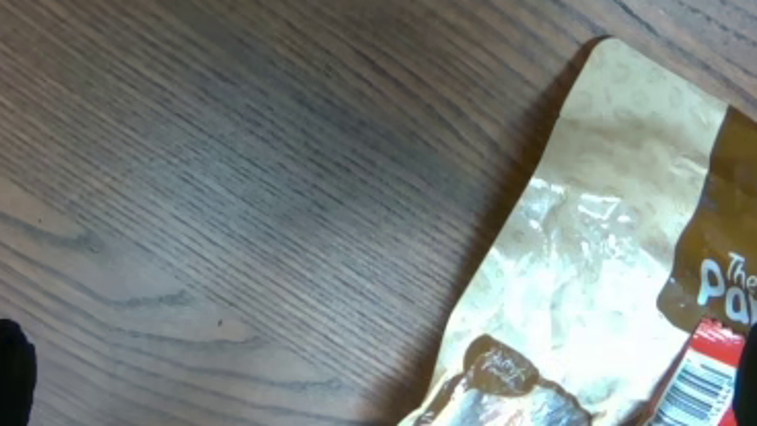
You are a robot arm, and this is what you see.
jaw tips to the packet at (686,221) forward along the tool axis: 85 mm
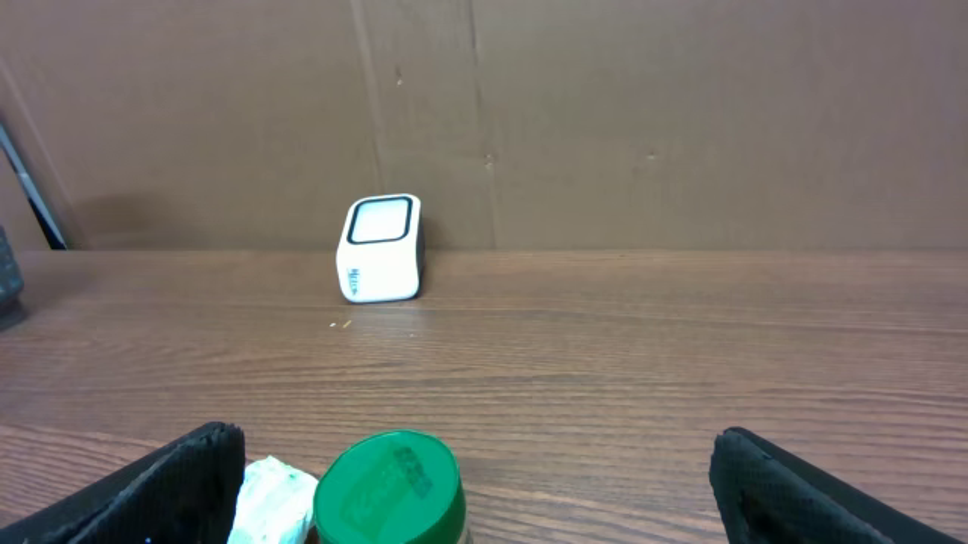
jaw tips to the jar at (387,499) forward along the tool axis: 80 mm
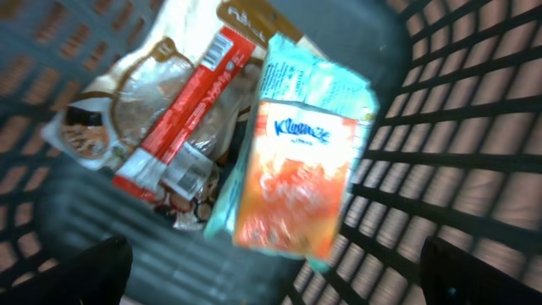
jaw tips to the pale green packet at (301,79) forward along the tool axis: 69 mm
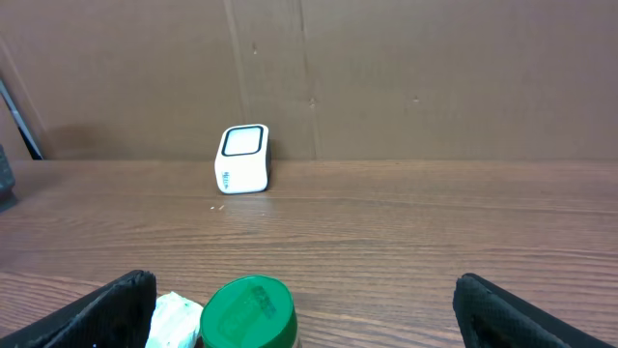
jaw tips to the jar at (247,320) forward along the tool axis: 79 mm
